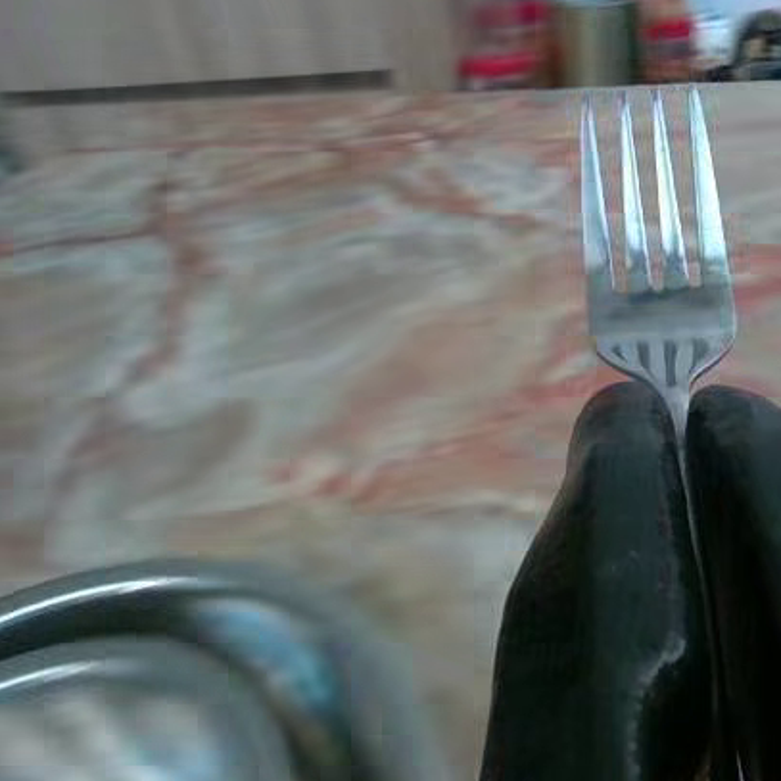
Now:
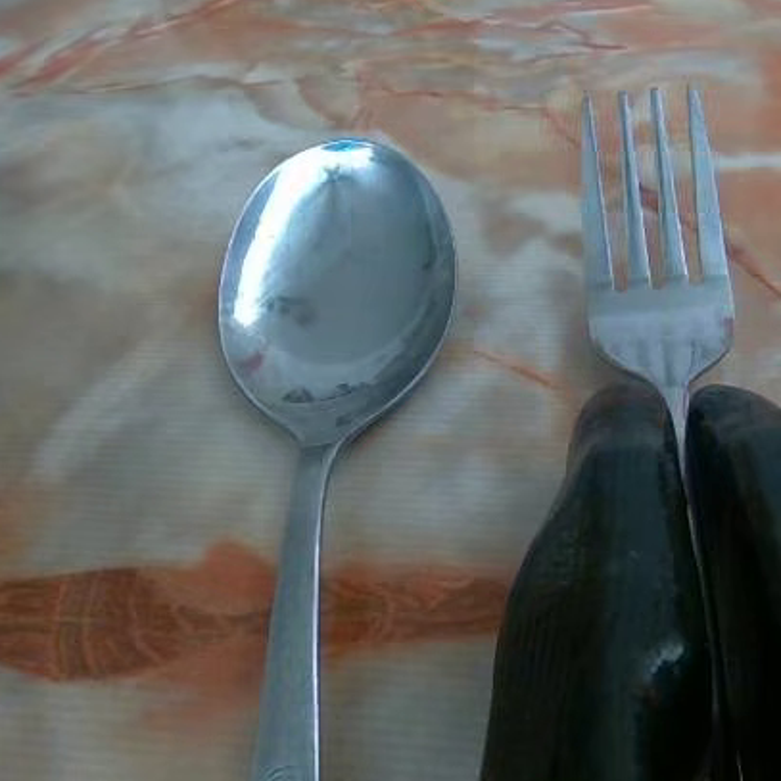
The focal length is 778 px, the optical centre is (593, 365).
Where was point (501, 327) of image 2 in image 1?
hidden
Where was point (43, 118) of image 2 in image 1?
[374, 533]
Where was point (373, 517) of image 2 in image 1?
out of view
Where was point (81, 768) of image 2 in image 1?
out of view
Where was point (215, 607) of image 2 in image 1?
out of view
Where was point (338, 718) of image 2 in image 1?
out of view
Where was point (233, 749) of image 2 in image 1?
out of view
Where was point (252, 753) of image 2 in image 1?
out of view
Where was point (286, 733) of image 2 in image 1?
out of view
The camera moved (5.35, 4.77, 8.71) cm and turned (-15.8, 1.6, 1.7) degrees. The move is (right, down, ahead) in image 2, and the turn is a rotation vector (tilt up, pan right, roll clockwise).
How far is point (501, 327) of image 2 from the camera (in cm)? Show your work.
Same point in image 1: hidden, so can't triangulate
Depth ≈ 13.4 cm
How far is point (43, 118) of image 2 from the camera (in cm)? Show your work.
Same point in image 1: (374, 533)
Lens distortion: small
With the camera's turn undone = (374, 533) rotated by (15.8, -1.6, -1.7) degrees = (357, 323)
Shift in x = 357 - 43 = 314 px
Pixels from centre = 357 - 593 = -236 px
Depth = (focal length · move right - pixels from centre · move ahead) / shift = (778 · 5.35 - (-236) · 8.71) / 314 = (4162.3 - (-2055.56)) / 314 = 6217.86 / 314 = 19.8 cm
